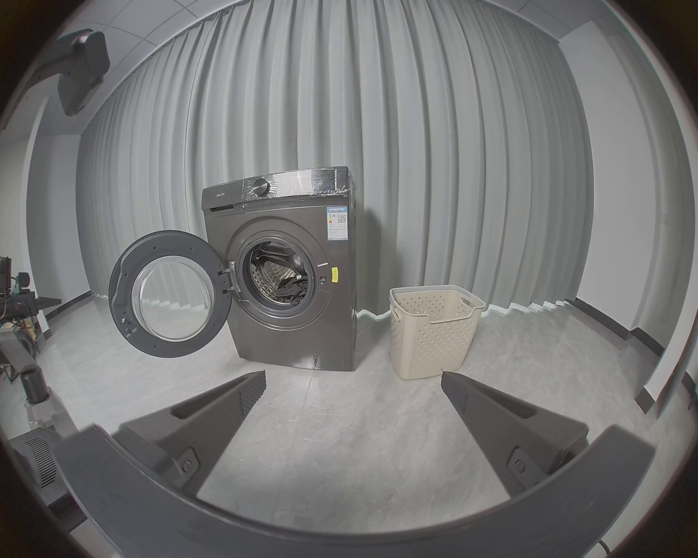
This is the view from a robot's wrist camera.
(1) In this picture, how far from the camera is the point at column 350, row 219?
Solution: 61.3 cm from the camera.
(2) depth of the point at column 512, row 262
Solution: About 111.9 cm.
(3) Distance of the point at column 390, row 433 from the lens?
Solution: Estimated at 53.0 cm.
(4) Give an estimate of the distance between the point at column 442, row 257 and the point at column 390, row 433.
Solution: Approximately 103.7 cm.
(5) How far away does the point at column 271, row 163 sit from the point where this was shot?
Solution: It's about 101.9 cm away.
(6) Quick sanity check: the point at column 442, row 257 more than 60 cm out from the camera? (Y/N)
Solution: Y.
